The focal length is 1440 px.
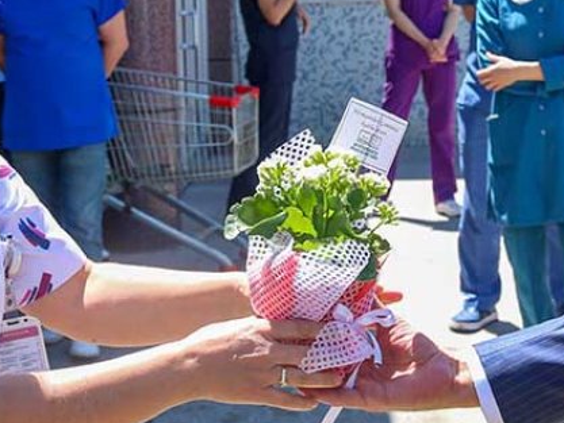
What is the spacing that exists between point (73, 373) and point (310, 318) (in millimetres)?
383

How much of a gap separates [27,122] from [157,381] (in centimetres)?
458

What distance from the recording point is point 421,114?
1251 cm

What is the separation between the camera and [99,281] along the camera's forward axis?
2713 millimetres

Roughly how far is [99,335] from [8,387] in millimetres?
584

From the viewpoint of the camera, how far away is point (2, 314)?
2449 millimetres

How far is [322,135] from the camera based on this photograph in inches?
495

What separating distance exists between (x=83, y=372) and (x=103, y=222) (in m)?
6.50

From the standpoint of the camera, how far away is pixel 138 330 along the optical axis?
2689mm

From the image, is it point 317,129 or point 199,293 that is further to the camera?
point 317,129

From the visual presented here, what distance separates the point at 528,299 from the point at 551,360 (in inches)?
151

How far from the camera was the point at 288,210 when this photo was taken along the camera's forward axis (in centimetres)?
240

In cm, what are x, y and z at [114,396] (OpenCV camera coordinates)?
(-24, 26, 212)

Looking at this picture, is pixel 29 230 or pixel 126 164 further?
pixel 126 164

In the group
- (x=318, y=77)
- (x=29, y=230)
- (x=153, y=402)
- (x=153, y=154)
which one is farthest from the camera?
(x=318, y=77)

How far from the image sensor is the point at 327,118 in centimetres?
1268

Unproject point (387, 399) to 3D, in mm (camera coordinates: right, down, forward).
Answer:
(178, 316, 2434)

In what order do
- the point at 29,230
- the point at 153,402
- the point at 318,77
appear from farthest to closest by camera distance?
1. the point at 318,77
2. the point at 29,230
3. the point at 153,402

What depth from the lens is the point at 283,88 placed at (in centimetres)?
920

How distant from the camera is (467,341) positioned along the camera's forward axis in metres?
6.48

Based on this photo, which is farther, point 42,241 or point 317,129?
point 317,129

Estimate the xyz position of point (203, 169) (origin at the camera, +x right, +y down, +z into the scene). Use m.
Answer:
(-0.40, -0.22, 7.54)

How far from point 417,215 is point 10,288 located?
7.15 meters
